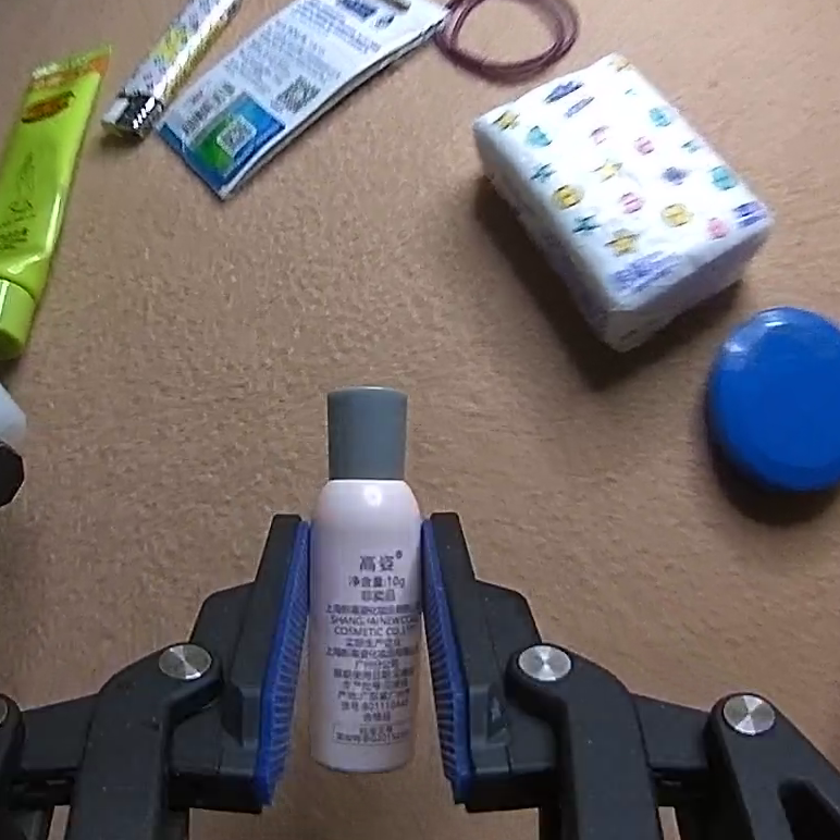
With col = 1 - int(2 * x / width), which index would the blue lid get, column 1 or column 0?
column 0
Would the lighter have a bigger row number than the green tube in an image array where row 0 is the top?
no
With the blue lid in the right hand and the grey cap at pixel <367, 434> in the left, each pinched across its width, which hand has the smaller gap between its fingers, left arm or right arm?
left arm
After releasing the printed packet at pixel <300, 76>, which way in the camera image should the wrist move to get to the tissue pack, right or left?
right
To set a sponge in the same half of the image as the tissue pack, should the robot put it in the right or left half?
right
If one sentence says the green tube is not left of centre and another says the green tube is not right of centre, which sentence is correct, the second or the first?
the second
